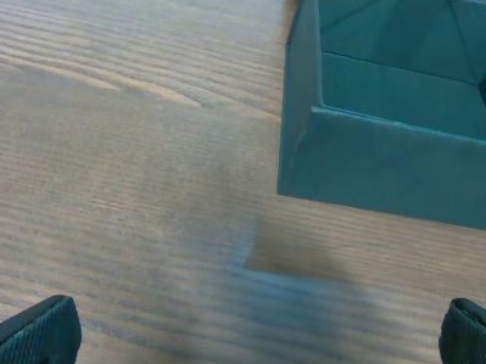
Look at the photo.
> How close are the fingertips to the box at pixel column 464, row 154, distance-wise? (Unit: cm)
18.0
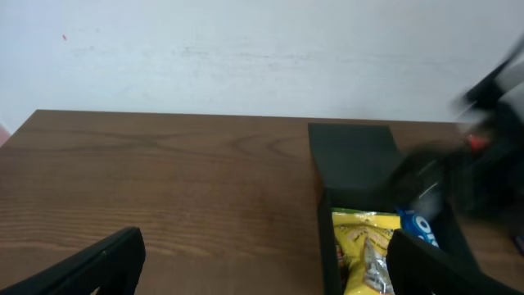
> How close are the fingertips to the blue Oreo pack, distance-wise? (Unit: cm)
43.4
